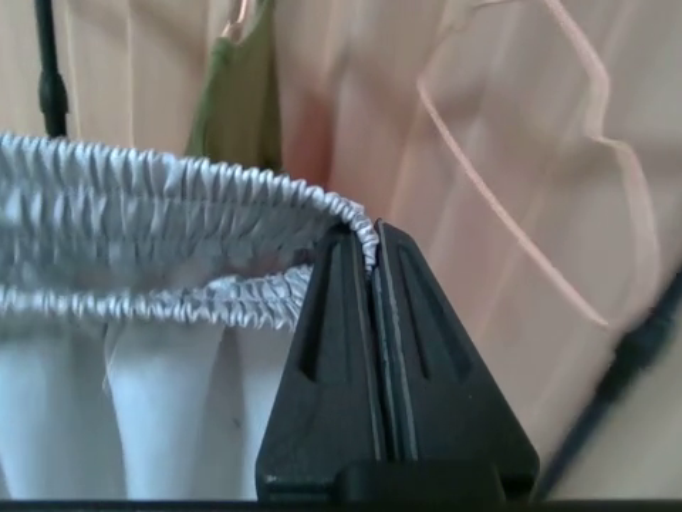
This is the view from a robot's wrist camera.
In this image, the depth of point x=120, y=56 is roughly 0.754 m.
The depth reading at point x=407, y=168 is 0.635 m.
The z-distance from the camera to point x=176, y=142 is 0.768 m.
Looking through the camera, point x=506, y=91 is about 0.548 m away.
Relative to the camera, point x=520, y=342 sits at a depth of 0.680 m.
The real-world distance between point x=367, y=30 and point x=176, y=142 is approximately 0.372 m.
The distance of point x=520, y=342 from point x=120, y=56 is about 0.779 m.
